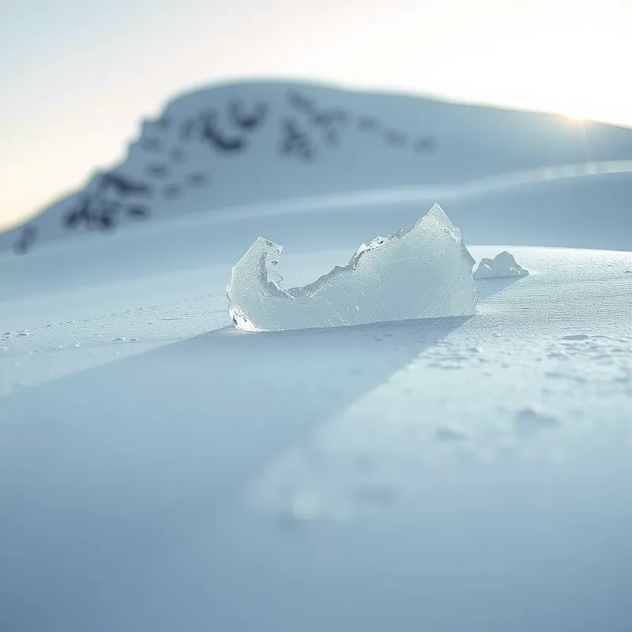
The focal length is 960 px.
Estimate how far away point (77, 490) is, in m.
0.759
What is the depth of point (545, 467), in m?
0.748
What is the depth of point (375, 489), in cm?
73.5
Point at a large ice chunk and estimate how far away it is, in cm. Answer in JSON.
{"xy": [361, 284], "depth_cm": 115.6}
